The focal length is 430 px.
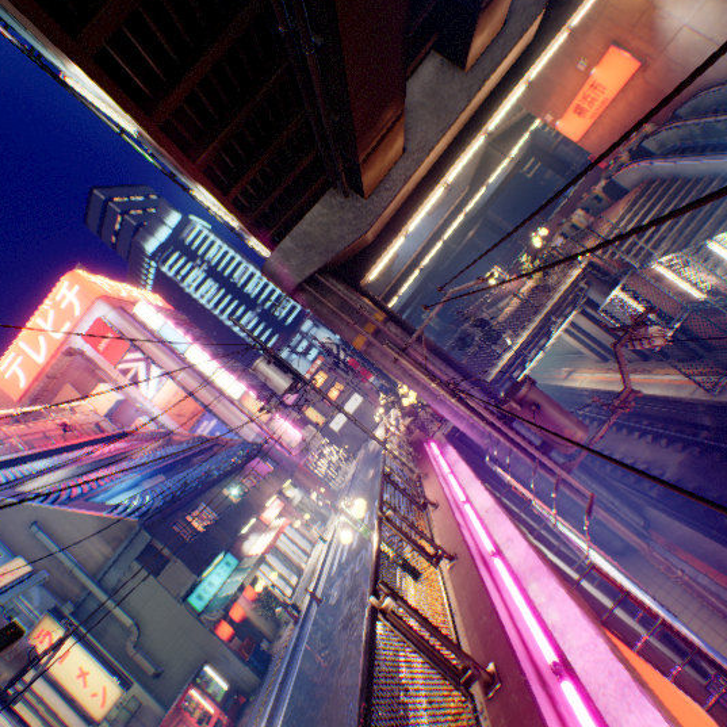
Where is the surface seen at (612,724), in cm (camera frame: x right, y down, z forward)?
(203, 297, 384)

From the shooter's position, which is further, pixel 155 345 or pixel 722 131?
pixel 155 345

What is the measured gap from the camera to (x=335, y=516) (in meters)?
30.8

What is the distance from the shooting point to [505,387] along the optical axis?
20919mm

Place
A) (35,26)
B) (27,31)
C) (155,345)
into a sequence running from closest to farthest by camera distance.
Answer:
1. (35,26)
2. (27,31)
3. (155,345)

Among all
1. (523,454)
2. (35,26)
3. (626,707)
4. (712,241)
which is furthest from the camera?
(712,241)

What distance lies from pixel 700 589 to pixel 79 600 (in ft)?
65.2

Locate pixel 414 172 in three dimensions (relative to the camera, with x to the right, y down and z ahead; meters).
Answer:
(1.70, -6.56, 14.70)

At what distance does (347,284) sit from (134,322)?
31716mm

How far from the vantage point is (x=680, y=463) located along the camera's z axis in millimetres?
17470

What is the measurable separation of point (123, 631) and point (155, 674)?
1.98 m

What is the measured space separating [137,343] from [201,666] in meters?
30.4

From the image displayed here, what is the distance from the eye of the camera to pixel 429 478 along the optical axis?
11.1 meters

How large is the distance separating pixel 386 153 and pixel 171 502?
16736 millimetres

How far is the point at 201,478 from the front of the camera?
21.7m

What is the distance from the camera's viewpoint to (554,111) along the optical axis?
2470cm

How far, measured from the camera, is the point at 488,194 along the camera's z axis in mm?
50118

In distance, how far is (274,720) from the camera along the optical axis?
494 inches

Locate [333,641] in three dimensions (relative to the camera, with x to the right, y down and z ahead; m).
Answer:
(-0.93, 8.11, 13.01)

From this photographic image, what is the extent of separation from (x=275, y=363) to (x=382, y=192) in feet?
26.1

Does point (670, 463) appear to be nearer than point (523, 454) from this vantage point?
No

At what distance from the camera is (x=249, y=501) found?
24.3m

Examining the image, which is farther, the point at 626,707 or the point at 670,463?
the point at 670,463
